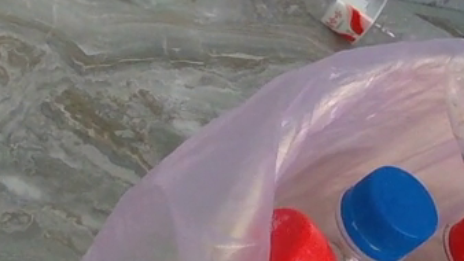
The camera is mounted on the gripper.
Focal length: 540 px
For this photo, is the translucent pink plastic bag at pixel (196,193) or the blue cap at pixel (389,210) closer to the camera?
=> Closer: the translucent pink plastic bag
